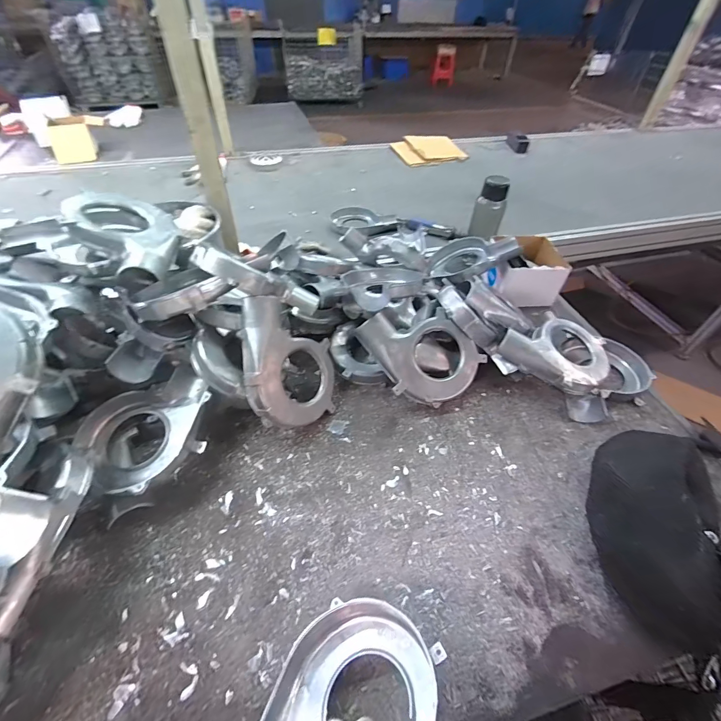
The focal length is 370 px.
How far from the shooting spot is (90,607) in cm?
40.9

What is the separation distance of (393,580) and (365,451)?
17.5 centimetres

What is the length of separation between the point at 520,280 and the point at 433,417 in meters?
0.459

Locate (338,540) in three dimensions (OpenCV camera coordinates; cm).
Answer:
(-2.9, 23.2, 47.0)

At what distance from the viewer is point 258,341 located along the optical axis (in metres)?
0.511

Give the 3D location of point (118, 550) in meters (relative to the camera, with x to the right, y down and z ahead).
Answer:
(-0.297, 0.233, 0.449)

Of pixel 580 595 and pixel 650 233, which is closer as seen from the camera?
pixel 580 595

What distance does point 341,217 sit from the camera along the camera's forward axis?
1059 mm

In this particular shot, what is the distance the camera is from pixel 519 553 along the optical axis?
1.533 ft

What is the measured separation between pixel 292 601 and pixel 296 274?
54.9 cm

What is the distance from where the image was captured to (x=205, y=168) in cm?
64.3

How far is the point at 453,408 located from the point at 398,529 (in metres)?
0.224

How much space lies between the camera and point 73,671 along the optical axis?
1.218 feet

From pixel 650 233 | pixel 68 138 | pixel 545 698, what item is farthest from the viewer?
pixel 650 233

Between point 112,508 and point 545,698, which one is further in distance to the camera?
point 112,508

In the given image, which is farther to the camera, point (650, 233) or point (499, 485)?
point (650, 233)

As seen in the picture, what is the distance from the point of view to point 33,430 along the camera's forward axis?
39.2 centimetres

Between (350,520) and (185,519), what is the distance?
21.6 cm

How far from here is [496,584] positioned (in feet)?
1.450

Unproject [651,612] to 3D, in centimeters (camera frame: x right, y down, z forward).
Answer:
(33.1, 28.6, 41.6)

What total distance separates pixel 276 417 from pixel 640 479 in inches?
19.29

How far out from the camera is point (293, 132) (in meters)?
1.641

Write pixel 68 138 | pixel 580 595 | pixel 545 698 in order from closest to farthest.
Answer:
pixel 545 698, pixel 580 595, pixel 68 138
